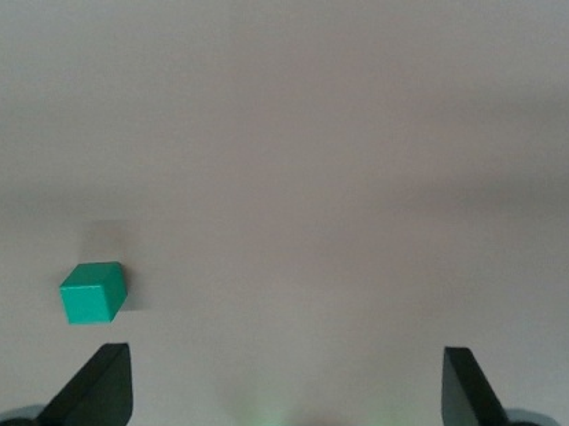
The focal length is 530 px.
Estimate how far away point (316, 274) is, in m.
0.62
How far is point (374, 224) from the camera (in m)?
0.59
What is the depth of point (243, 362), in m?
0.66
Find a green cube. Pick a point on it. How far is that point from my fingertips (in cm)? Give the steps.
Where the fingertips would meet: pixel (292, 360), depth ≈ 16.4 cm
Green cube: pixel (94, 289), depth ≈ 56.6 cm
Forward = object depth - fingertip depth = 56.6 - 16.4 = 40.2 cm
Right of the fingertips ≈ -23.9 cm
Down from the fingertips ≈ 7.1 cm
Total distance = √(forward² + right² + down²) = √(40.2² + (-23.9)² + 7.1²) = 47.3 cm
